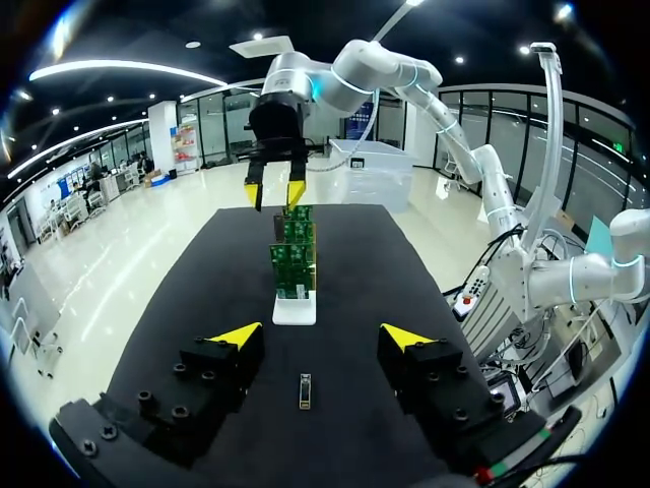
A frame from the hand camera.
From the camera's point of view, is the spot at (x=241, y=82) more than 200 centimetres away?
yes

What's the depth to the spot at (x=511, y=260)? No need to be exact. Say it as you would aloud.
forty-eight centimetres

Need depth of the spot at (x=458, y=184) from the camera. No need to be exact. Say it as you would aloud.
four hundred fifteen centimetres

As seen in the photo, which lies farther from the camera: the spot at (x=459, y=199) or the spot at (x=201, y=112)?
the spot at (x=201, y=112)

